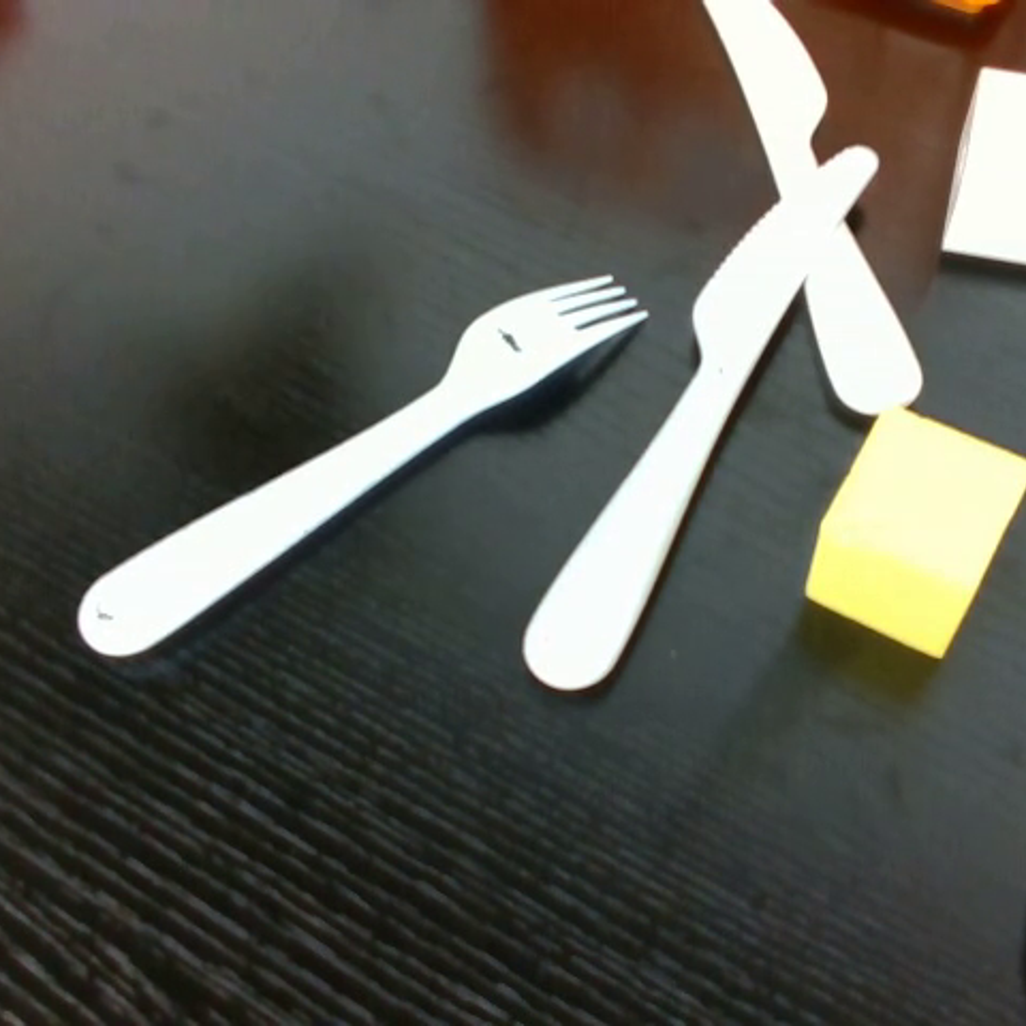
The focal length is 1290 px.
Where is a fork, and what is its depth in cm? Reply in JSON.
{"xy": [537, 332], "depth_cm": 32.5}
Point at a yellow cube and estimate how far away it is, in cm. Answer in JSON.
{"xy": [930, 496], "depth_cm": 27.3}
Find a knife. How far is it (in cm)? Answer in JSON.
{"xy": [584, 620], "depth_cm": 29.6}
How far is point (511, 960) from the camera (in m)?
0.263
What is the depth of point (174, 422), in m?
0.323
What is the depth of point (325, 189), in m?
0.355
